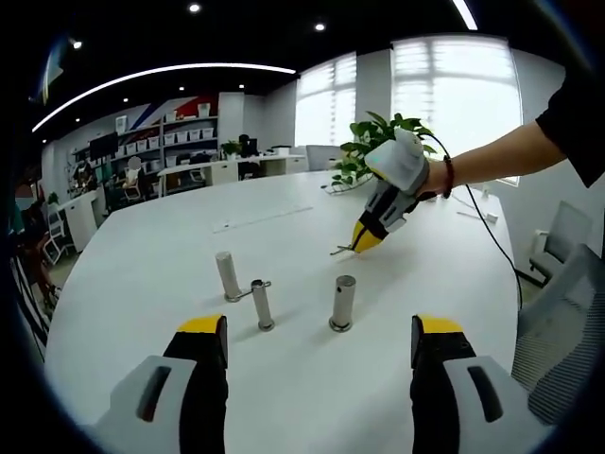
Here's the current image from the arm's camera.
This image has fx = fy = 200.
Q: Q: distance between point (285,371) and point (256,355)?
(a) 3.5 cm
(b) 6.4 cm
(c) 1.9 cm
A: a
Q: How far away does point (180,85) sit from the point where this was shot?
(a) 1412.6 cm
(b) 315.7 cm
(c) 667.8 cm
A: b
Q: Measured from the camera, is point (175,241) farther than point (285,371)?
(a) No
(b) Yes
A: b
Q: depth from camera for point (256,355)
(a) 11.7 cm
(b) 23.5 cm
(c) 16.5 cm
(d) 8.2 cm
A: c
